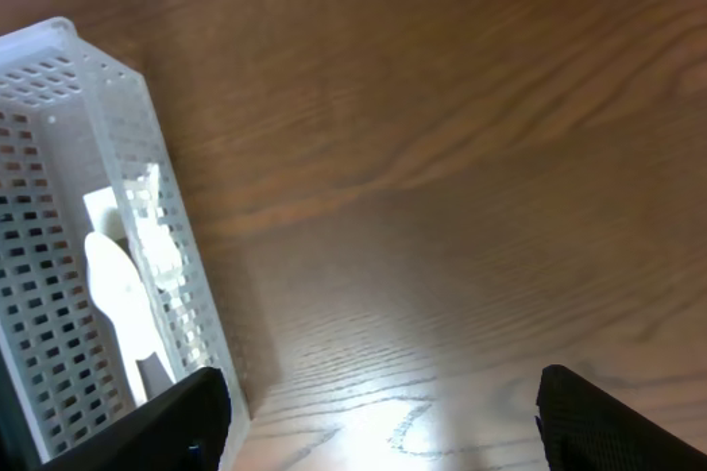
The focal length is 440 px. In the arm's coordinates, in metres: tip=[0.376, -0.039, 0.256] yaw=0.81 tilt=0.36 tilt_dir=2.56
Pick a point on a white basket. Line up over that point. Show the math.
White basket: pixel (53, 128)
Spot straight below the gripper: (399, 258)
Error right in the picture ≈ -0.297 m
Error up in the picture ≈ 0.108 m
Picture right, in the arm's axes = (cos(yaw), sin(yaw)) = (cos(0.81), sin(0.81)) = (0.689, 0.724)
Picture up, in the arm's axes = (-sin(yaw), cos(yaw)) = (-0.724, 0.689)
Move = error right × picture right + error up × picture up = -0.297 × (0.689, 0.724) + 0.108 × (-0.724, 0.689) = (-0.283, -0.141) m
Target = tip + move = (0.376, -0.039) + (-0.283, -0.141) = (0.093, -0.180) m
Length of the move = √((-0.283)² + (-0.141)²) = 0.316 m
Already lined up (within 0.02 m)? 0.316 ≥ 0.02, so no
